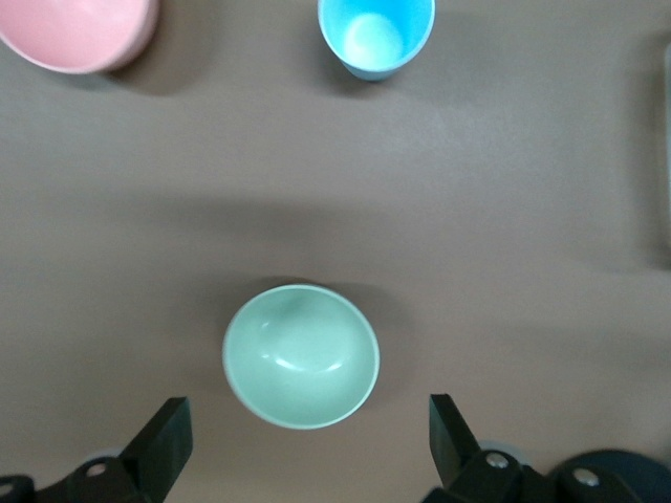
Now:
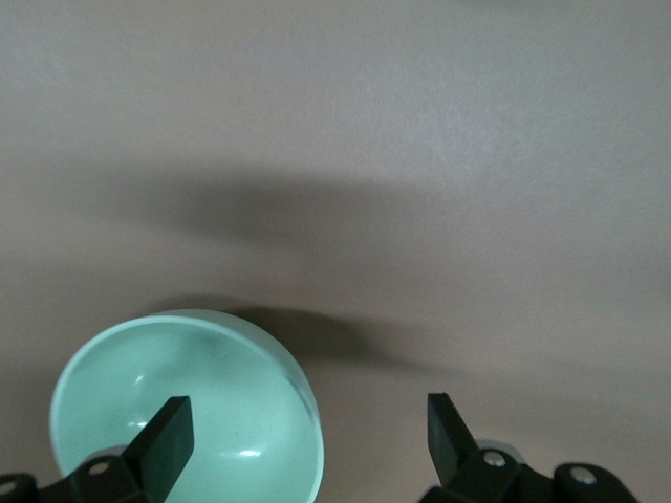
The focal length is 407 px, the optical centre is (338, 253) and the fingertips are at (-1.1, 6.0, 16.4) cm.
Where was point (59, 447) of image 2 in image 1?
[231, 374]
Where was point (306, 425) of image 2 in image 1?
[365, 345]
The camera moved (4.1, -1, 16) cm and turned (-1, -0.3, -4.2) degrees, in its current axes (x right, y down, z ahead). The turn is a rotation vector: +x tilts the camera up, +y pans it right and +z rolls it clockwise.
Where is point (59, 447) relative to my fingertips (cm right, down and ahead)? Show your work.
Same point in image 1: (231, 374)
Lens distortion: small
Without the rotation = (231, 374) rotated by (1, 0.3, 4.2) degrees = (226, 358)
Disparity in x = 226 - 59 = 167 px
Pixels from centre = 226 - 338 = -112 px
Depth = (focal length * move right - pixels from centre * move ahead) / disparity = (407 * 4.1 - (-112) * 16) / 167 = (1668.7 - (-1792)) / 167 = 3460.7 / 167 = 20.7 cm
Right of the camera: about -14.4 cm
Down from the camera: about 10.0 cm
From the fingertips = (right, down, depth) - fingertips = (-14.4, 10.0, 20.7) - (-1.1, 6.0, 16.4) = (-13.3, 4.0, 4.3) cm
If I closed now, would that point be between the fingertips? no
